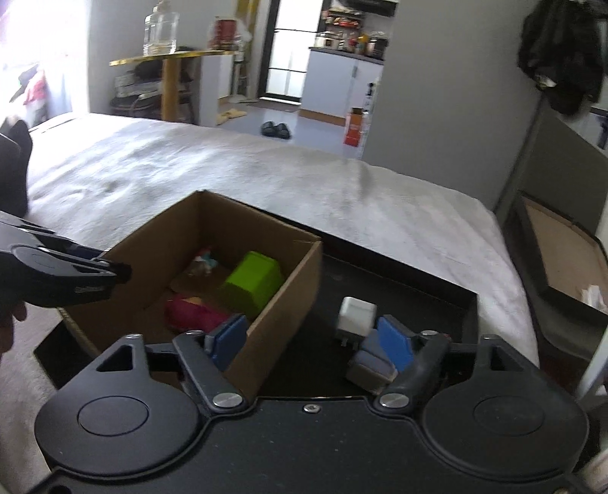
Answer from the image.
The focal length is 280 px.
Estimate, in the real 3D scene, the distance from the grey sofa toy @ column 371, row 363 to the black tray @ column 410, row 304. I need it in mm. 142 millimetres
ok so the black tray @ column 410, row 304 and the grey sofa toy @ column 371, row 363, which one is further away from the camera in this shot the black tray
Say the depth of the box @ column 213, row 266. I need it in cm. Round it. 32 centimetres
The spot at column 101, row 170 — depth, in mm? 513 millimetres
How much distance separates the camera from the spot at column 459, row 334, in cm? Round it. 33 centimetres
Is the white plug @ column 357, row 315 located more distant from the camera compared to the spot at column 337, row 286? no
